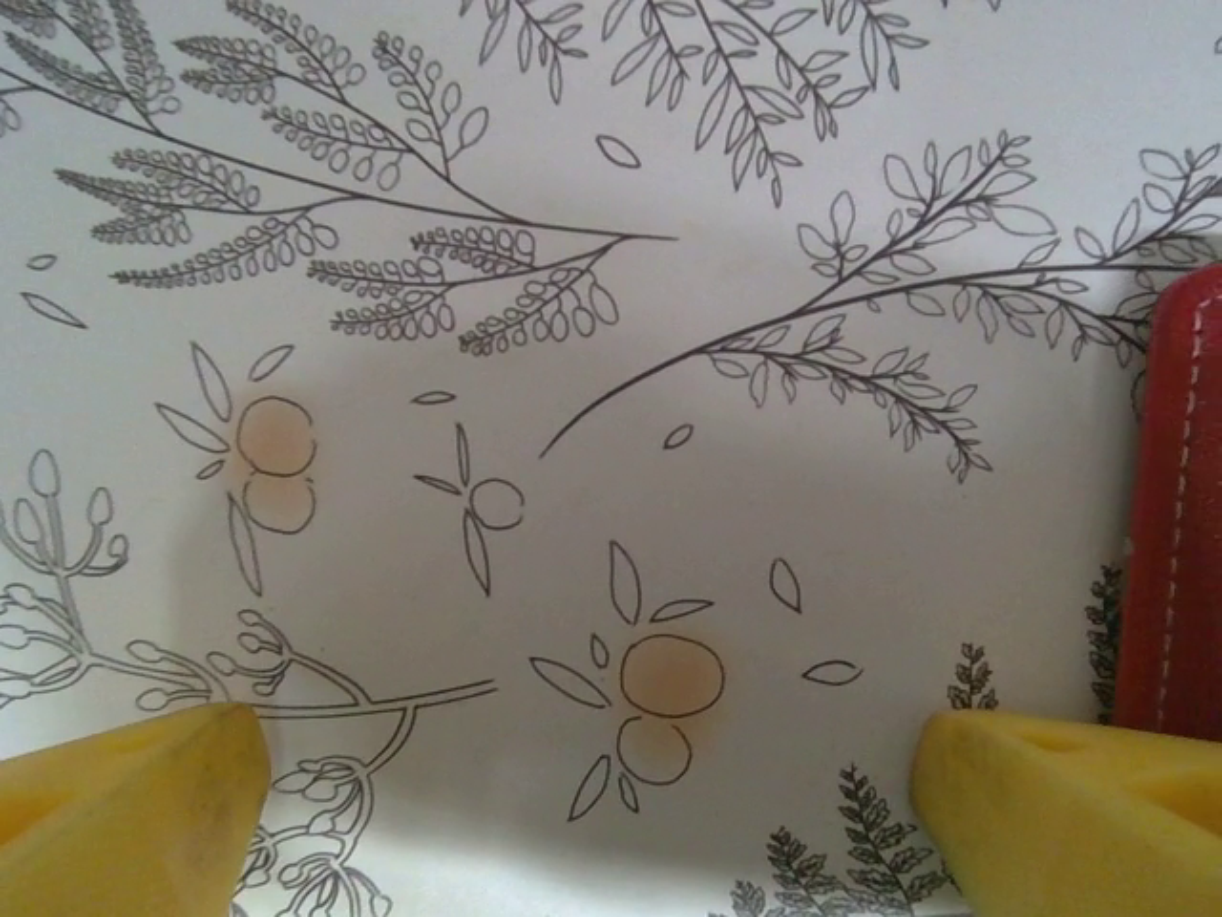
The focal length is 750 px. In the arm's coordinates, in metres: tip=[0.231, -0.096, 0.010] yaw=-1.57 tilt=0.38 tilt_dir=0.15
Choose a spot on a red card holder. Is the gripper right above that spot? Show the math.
Red card holder: pixel (1169, 679)
Going straight down, the gripper lands at: (631, 732)
Offset right in the image ≈ 0.061 m
Offset up in the image ≈ 0.009 m
Image right, in the arm's axes = (cos(yaw), sin(yaw)) = (cos(-1.57), sin(-1.57)) = (0.001, -1.000)
Image up, in the arm's axes = (-sin(yaw), cos(yaw)) = (1.000, 0.001)
Move = offset right × image right + offset up × image up = 0.061 × (0.001, -1.000) + 0.009 × (1.000, 0.001) = (0.009, -0.061) m
New position = tip + move = (0.231, -0.096) + (0.009, -0.061) = (0.240, -0.157) m
Length of the move = √(0.009² + (-0.061)²) = 0.062 m
Lined up (within 0.02 m)? 0.062 ≥ 0.02, so no
